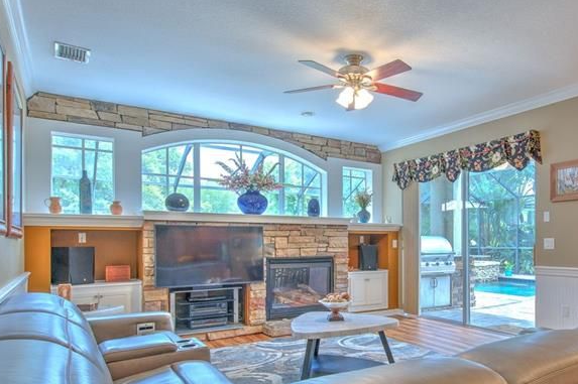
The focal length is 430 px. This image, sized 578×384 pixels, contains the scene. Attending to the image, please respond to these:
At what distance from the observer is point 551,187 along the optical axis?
4139 millimetres

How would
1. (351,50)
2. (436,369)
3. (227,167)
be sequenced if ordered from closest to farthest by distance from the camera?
(436,369) < (351,50) < (227,167)

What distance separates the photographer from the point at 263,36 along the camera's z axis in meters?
3.47

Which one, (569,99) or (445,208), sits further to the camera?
(445,208)

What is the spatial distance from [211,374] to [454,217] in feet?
14.6

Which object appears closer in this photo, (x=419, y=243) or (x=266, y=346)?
(x=266, y=346)

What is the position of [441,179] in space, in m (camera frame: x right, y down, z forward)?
(2.20, -0.17, 5.94)

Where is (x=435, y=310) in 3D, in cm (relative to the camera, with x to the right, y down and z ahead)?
(213, 173, 583)

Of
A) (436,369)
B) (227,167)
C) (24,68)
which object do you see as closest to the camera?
(436,369)

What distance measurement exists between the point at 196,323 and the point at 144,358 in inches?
112

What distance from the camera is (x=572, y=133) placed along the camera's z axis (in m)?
3.95

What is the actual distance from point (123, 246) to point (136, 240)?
5.9 inches

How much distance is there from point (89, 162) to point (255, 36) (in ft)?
9.11

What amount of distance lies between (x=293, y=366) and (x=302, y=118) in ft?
10.0

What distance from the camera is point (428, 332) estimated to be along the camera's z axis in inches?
192

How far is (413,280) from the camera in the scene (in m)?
6.10

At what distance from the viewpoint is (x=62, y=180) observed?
5.20 metres

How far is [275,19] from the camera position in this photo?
3.21 metres

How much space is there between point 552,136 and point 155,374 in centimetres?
418

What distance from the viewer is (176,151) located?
5736mm

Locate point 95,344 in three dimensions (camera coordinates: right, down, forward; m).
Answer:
(-0.88, 0.73, 2.16)

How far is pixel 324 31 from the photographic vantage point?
130 inches

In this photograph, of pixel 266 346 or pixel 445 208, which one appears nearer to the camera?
pixel 266 346
